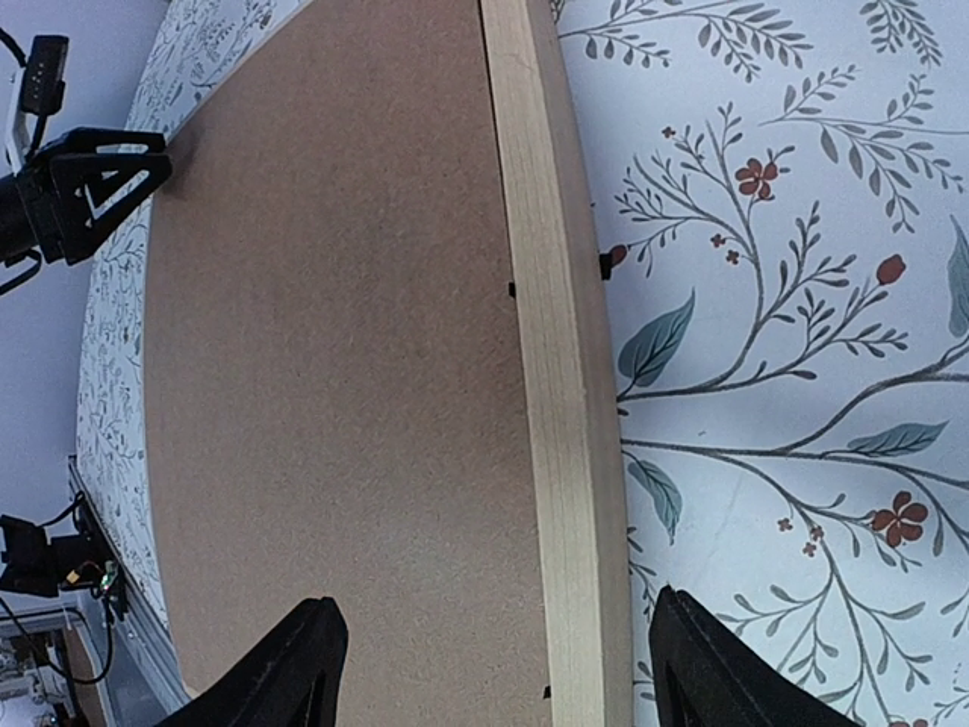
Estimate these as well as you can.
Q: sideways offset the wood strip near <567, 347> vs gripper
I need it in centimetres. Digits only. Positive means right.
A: 2.1
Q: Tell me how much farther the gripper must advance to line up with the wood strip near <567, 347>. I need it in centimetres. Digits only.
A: 6.6
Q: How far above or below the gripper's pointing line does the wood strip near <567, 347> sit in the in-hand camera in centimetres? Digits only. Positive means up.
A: 3.1
